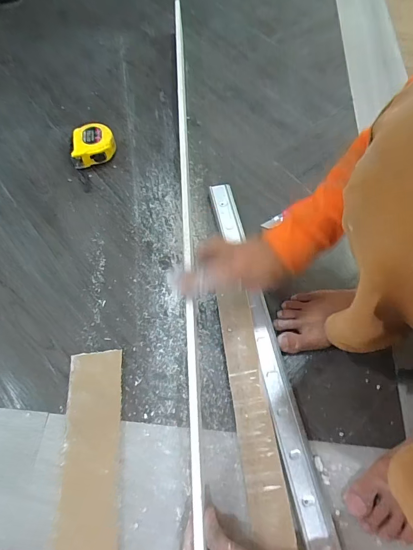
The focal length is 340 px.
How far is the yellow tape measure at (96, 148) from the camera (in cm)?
66.0
